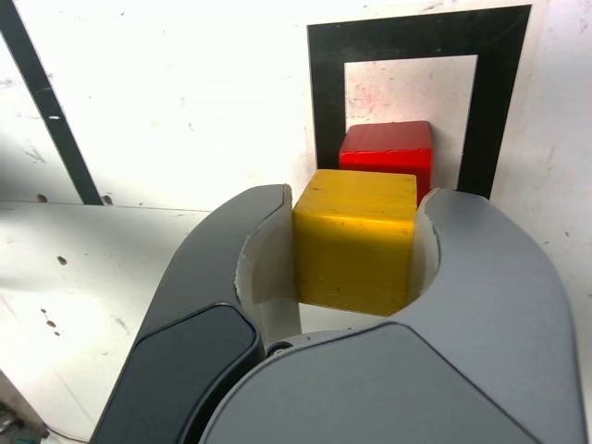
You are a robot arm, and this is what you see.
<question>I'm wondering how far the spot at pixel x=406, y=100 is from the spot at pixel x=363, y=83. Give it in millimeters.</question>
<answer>Straight line: 23 mm.</answer>
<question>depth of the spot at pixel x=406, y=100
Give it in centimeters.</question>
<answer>It's roughly 18.4 cm from the lens.</answer>
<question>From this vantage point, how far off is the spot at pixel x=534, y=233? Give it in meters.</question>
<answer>0.205 m from the camera.</answer>
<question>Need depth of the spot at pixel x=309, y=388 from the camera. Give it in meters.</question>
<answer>I'd say 0.055 m.</answer>
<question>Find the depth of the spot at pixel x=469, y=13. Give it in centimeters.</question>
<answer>15.8 cm.</answer>
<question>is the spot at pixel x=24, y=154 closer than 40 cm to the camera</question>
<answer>Yes.</answer>
